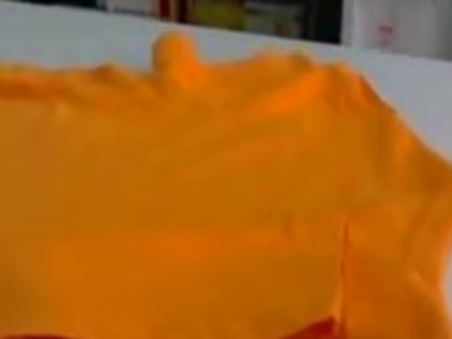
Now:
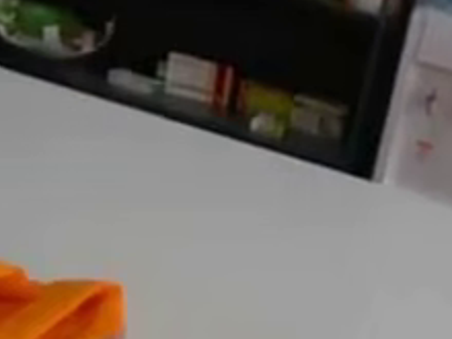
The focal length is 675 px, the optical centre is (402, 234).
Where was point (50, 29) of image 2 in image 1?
out of view
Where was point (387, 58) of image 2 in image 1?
out of view
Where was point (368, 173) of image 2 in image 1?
hidden
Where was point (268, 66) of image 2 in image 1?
out of view
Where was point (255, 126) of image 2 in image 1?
hidden
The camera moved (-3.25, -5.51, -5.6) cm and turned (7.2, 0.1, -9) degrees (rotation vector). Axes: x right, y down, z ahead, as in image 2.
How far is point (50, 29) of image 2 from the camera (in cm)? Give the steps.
In image 1: out of view, so can't triangulate
Depth by eye: about 177.0 cm
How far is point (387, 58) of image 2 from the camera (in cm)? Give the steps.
In image 1: out of view, so can't triangulate
Depth by eye: about 185.4 cm
